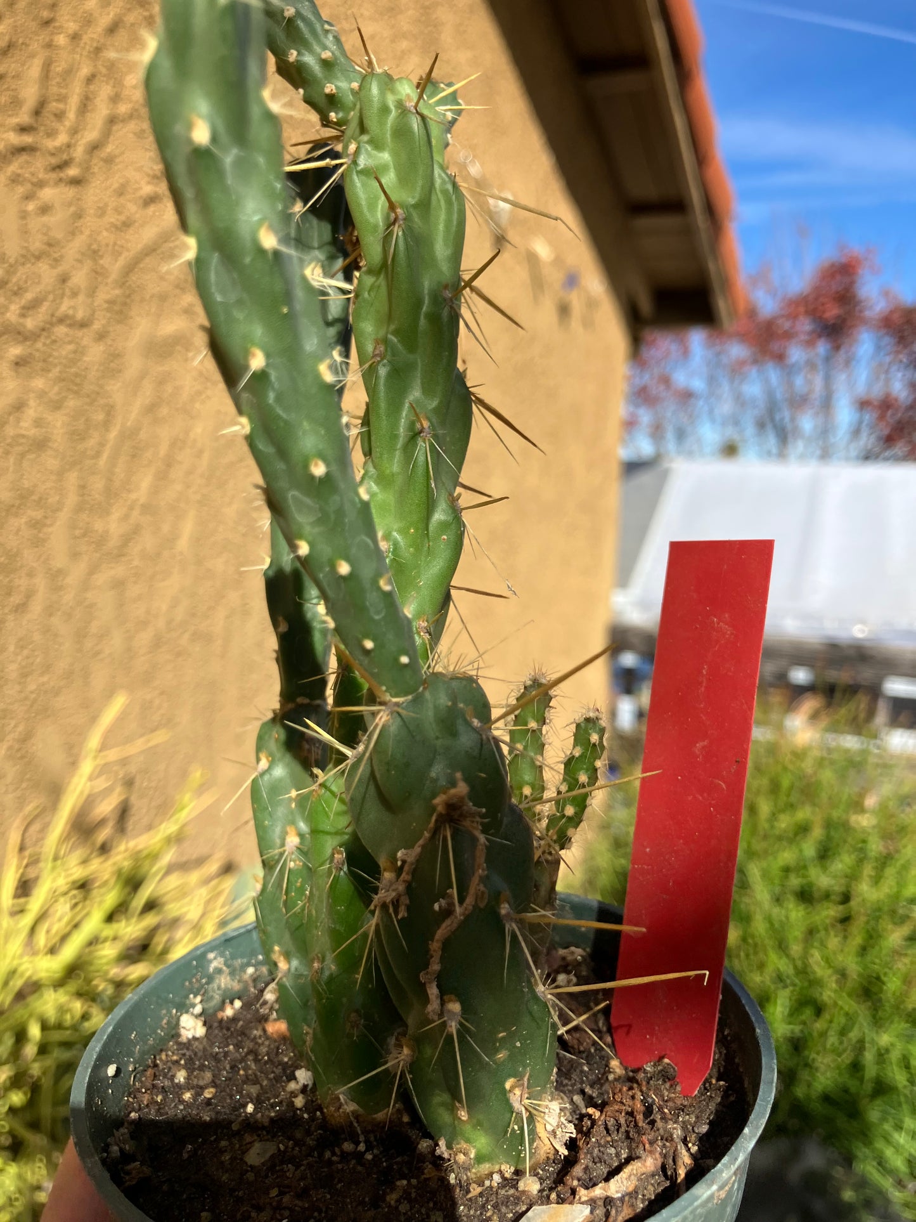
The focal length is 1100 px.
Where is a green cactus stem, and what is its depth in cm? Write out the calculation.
Position in the image: (412, 336)
Opposite edges: (392, 77), (426, 659)
Size in pixels = sqrt((426 - 392)**2 + (659 - 77)**2) = 583 px
Actual size ~ 9.4 cm
Depth = focal length * actual size / size in pixels = 1100 * 9.4 / 583 = 17.7 cm
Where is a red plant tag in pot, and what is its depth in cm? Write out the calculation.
Position in the image: (689, 804)
Opposite edges: (684, 1092), (723, 545)
Size in pixels = sqrt((723 - 684)**2 + (1092 - 545)**2) = 548 px
Actual size ~ 10.1 cm
Depth = focal length * actual size / size in pixels = 1100 * 10.1 / 548 = 20.3 cm
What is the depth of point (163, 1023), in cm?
21.3
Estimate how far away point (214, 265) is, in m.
0.138
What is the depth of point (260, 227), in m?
0.137
